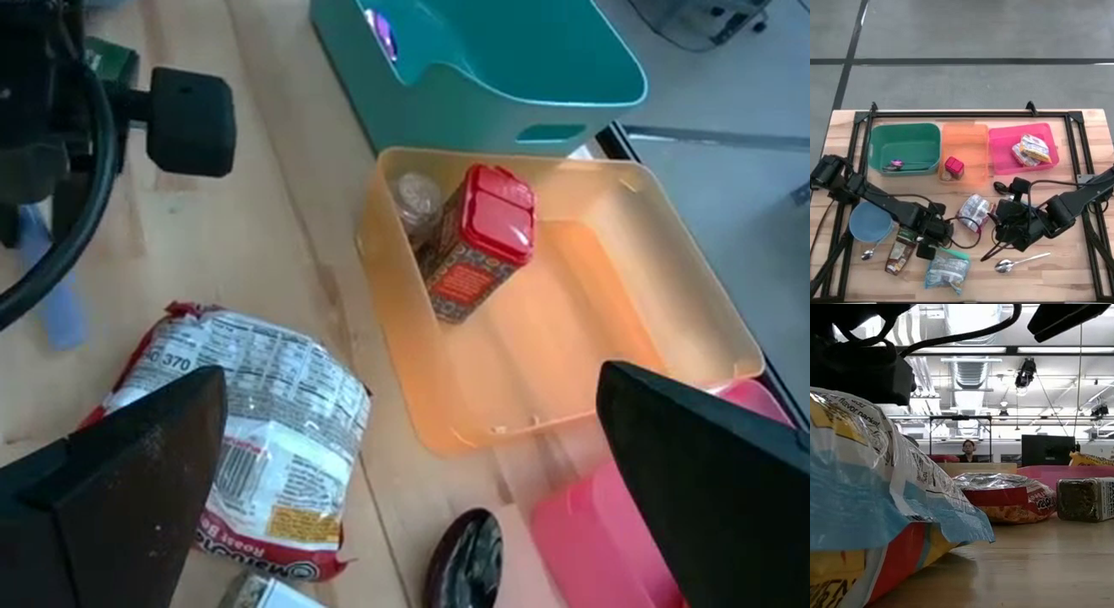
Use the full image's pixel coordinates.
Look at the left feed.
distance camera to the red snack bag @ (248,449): 24.7 cm
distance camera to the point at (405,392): 33.6 cm
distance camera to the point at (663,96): 270.1 cm
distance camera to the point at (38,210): 28.3 cm
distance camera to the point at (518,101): 33.6 cm
